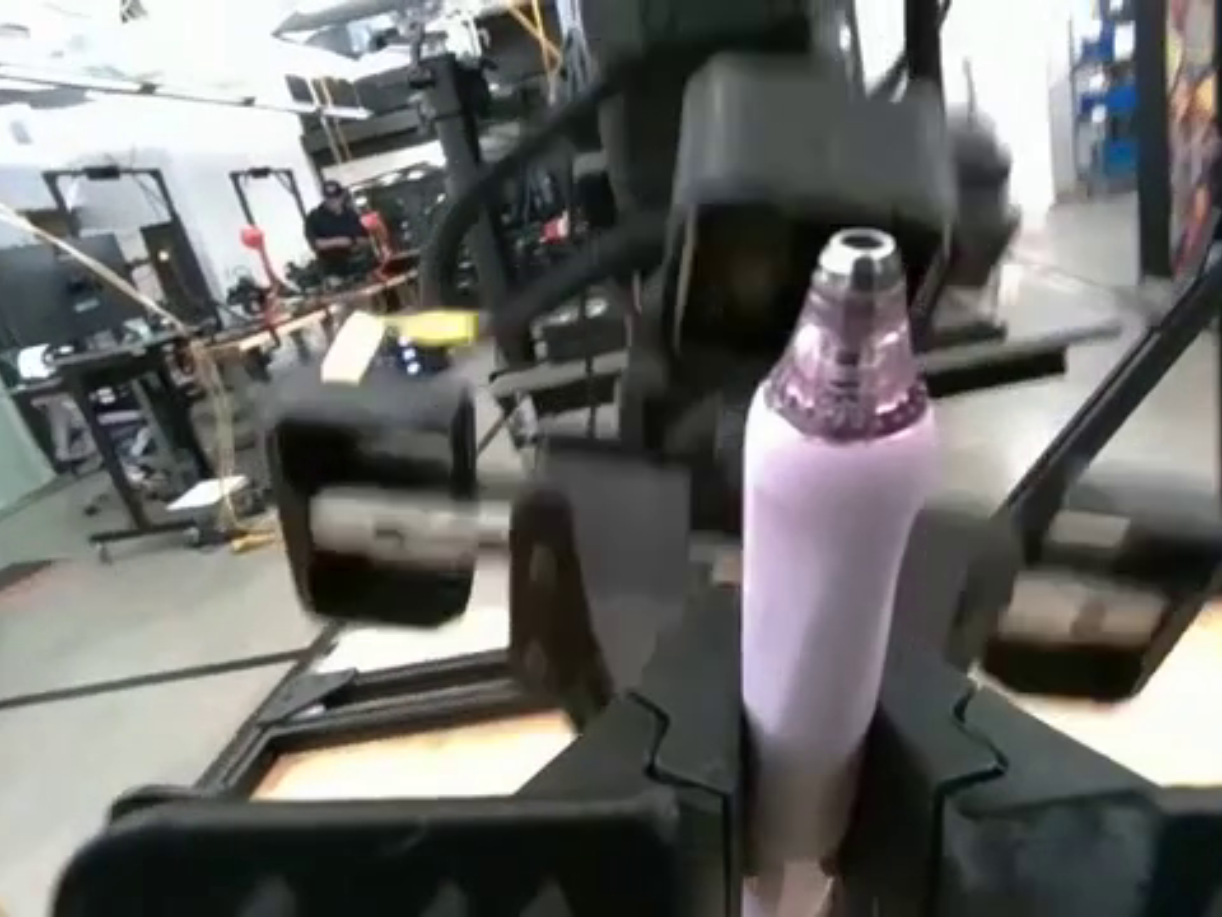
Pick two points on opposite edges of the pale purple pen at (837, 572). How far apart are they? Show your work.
Real size ≈ 1.2 cm
Endpoints: (744, 571), (900, 574)
Size in pixels = √((900 - 744)² + (574 - 571)²) = 156 px
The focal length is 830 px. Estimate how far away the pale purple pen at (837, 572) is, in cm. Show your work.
Depth = focal length × real size / size in pixels = 830 × 1.2 / 156 = 6.4 cm
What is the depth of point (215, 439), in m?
4.243
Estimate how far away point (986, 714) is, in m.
0.067
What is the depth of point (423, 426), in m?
0.170
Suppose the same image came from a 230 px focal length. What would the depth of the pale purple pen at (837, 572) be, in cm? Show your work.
Depth = focal length × real size / size in pixels = 230 × 1.2 / 156 = 1.8 cm
